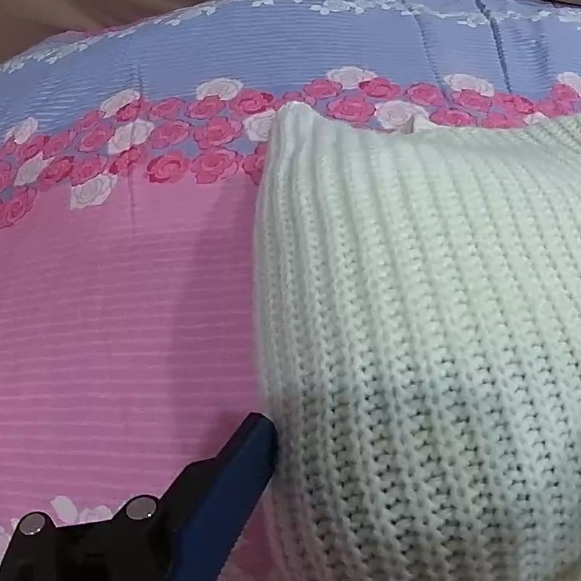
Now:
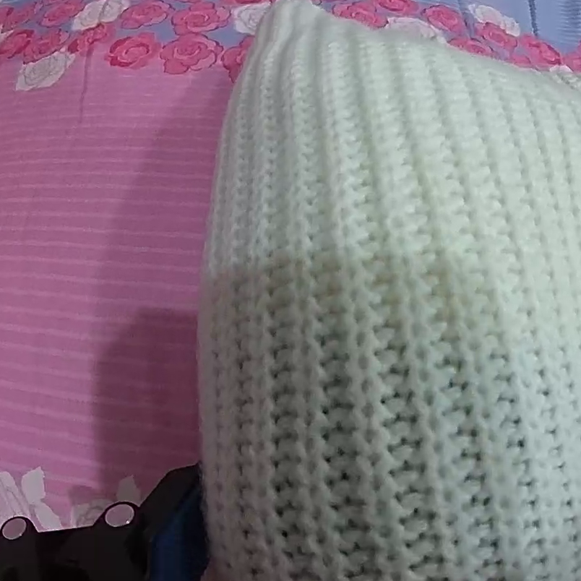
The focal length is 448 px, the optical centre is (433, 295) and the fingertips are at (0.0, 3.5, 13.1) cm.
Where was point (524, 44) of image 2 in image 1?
[499, 102]
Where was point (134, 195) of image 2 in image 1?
[190, 285]
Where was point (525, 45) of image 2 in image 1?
[500, 102]
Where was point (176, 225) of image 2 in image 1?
[228, 305]
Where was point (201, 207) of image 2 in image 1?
[246, 288]
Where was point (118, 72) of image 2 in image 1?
[158, 187]
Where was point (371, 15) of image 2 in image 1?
[361, 105]
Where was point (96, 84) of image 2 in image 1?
[141, 199]
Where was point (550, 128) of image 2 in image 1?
[497, 200]
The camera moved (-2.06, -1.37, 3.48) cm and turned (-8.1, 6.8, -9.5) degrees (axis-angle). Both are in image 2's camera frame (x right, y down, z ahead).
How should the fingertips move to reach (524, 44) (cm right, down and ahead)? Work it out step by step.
In image 1: (499, 102)
Lens distortion: too large to triangulate
Depth ≈ 26.1 cm
Right of the camera ≈ 6.1 cm
Down from the camera ≈ -16.7 cm
From the fingertips = (right, down, depth) - fingertips = (6.1, -16.7, 26.1) - (0.0, 3.5, 13.1) = (6.1, -20.2, 13.0) cm
Is that point where the fingertips would close? no
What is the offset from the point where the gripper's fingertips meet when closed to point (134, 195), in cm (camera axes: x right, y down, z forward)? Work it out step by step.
In image 1: (190, 285)
Lens distortion: too large to triangulate
Depth ≈ 13.8 cm
Right of the camera ≈ -11.3 cm
Down from the camera ≈ -3.7 cm
From the fingertips = (right, down, depth) - fingertips = (-11.3, -3.7, 13.8) - (0.0, 3.5, 13.1) = (-11.3, -7.2, 0.7) cm
Is that point where the fingertips would close? no
